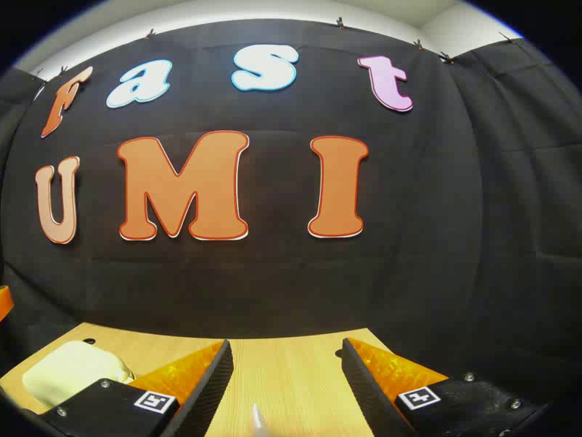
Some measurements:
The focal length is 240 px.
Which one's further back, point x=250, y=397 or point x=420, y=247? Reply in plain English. Point x=420, y=247.
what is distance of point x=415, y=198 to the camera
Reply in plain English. Somewhere near 66.2 centimeters.
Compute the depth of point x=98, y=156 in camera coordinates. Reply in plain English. I'd estimate 49.2 centimeters.
